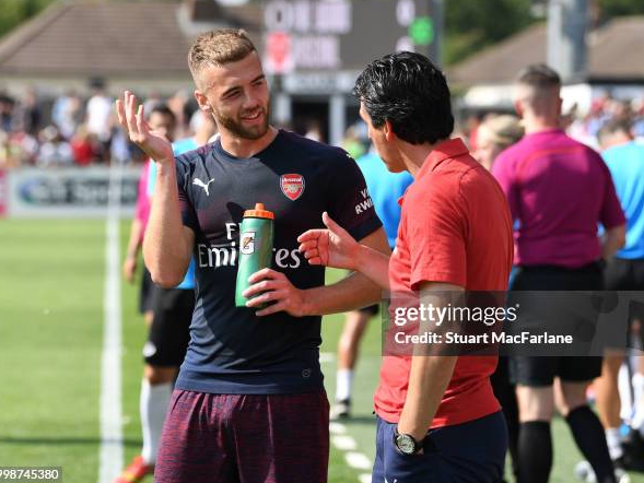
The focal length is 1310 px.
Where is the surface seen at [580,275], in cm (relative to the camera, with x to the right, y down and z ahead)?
(130, 17, 660)

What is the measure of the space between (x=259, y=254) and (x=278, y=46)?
23.7 metres

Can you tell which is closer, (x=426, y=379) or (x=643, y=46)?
(x=426, y=379)

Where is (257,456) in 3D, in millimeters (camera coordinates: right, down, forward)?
(-212, 704, 4309)

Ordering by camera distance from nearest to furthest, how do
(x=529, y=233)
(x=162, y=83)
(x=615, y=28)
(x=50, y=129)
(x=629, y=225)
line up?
(x=529, y=233)
(x=629, y=225)
(x=50, y=129)
(x=162, y=83)
(x=615, y=28)

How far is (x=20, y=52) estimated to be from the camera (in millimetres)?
59741

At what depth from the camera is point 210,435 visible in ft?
14.2

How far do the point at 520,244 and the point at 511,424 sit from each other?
1.29 meters

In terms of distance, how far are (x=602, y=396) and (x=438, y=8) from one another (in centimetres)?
2026

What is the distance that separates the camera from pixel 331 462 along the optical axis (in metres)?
8.09

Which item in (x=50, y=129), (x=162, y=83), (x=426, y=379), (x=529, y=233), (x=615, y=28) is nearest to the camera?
(x=426, y=379)

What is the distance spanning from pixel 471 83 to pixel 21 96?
27.1 metres

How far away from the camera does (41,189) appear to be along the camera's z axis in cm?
3042

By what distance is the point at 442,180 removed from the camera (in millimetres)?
3891

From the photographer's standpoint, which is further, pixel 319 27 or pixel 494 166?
pixel 319 27

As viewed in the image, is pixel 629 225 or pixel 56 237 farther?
pixel 56 237

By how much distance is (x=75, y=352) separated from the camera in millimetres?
12859

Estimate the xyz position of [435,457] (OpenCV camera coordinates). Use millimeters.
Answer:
(345, 655, 3989)

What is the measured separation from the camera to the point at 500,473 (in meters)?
4.12

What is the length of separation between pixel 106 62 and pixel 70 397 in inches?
2037

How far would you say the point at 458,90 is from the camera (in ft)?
224

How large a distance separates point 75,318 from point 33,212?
1560 centimetres

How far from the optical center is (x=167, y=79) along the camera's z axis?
59057 mm
